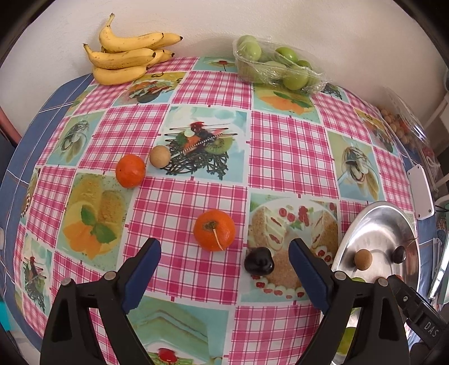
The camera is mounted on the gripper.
Which is more close to camera, the tan round fruit or the dark cherry?
Answer: the dark cherry
Tell me the width of the dark cherry in the real world.
Answer: 2.7 centimetres
What is the Euclidean distance between the tan round fruit at (159, 157) and the dark cherry at (258, 264)?
Answer: 14.8 centimetres
